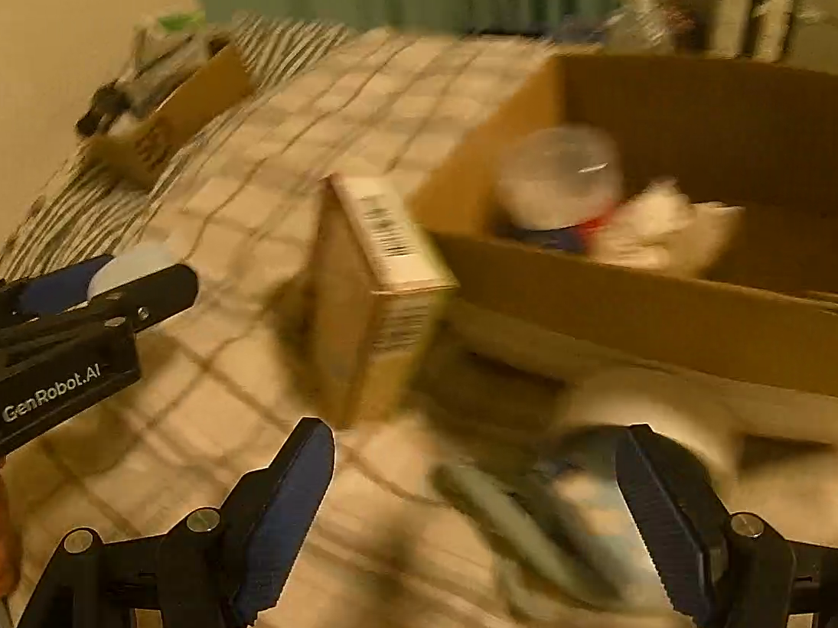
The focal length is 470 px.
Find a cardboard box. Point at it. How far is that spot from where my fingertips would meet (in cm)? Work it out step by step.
Where the fingertips would meet: at (479, 432), depth ≈ 12.9 cm
Cardboard box: at (381, 284), depth ≈ 16.4 cm
Ahead = object depth - fingertip depth = 16.4 - 12.9 = 3.5 cm
Right of the fingertips ≈ -3.4 cm
Down from the fingertips ≈ -4.3 cm
Straight-line distance = √(ahead² + right² + down²) = √(3.5² + (-3.4)² + (-4.3)²) = 6.5 cm
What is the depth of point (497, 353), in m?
0.239
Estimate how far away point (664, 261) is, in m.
0.235
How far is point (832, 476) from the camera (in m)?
0.156
